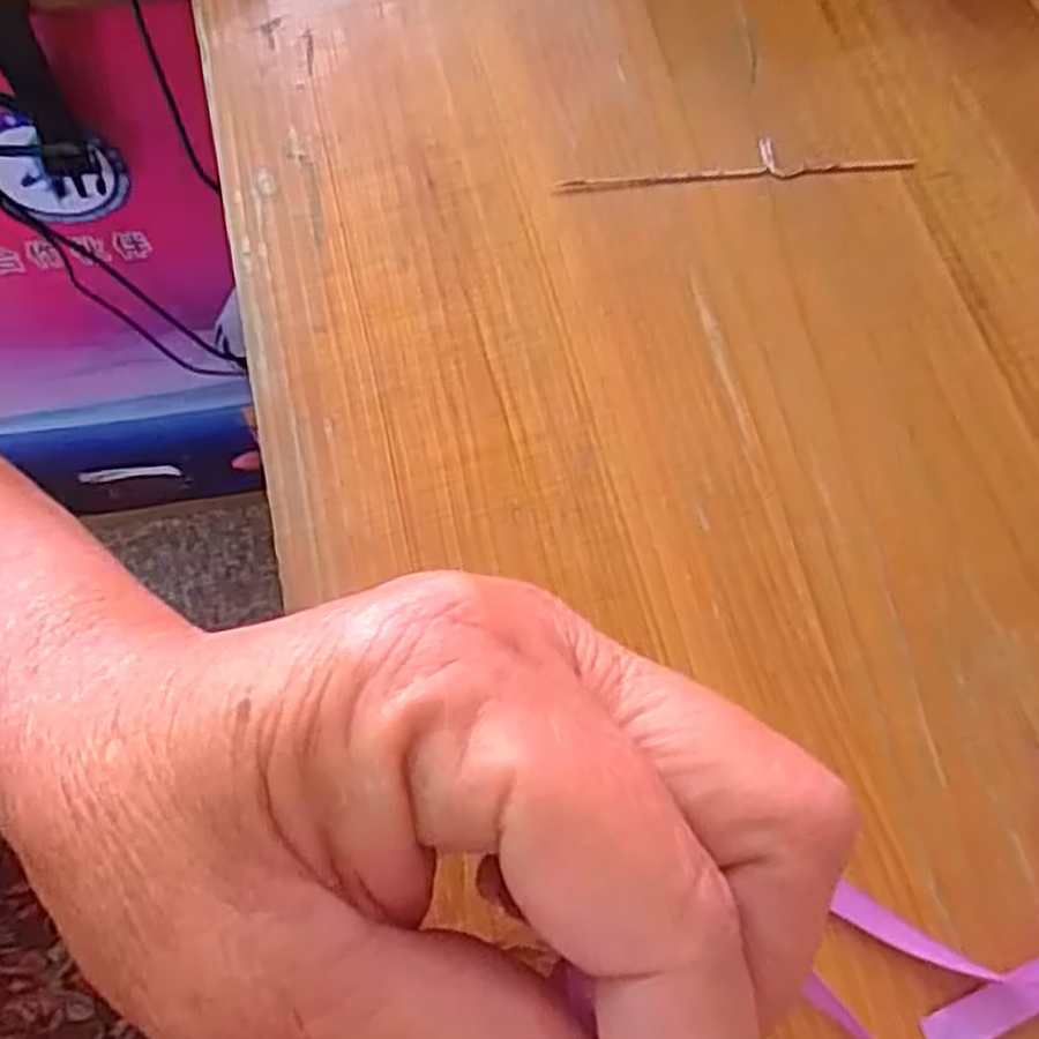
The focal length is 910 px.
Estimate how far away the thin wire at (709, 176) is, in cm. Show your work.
Endpoints: (557, 183), (915, 160)
Physical span ≈ 12.1 cm
Span in pixels = sqrt((915 - 557)^2 + (183 - 160)^2) = 359 px
Distance = focal length * physical span / span in pixels = 910 * 12.1 / 359 = 30.7 cm
